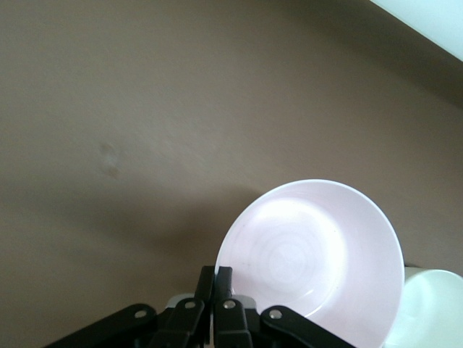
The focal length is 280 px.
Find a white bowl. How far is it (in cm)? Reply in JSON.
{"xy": [312, 249], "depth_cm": 19.4}
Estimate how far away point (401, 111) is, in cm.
31.7
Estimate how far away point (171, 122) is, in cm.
26.8
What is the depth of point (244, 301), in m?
0.137
